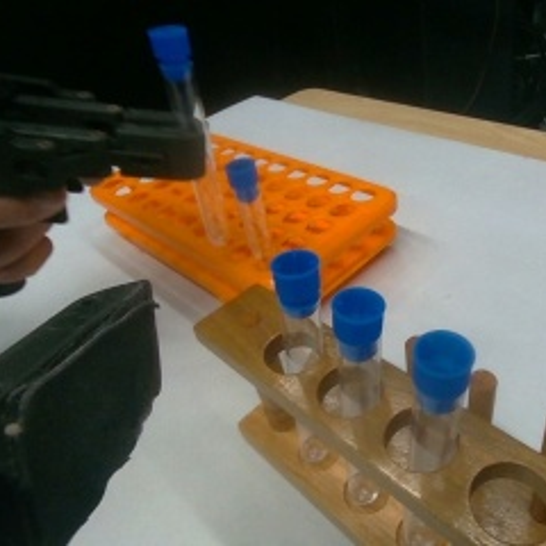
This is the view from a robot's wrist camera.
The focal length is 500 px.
**How wide is the blue cap seen at [296, 265] where the fingers would close on it?**
14 millimetres

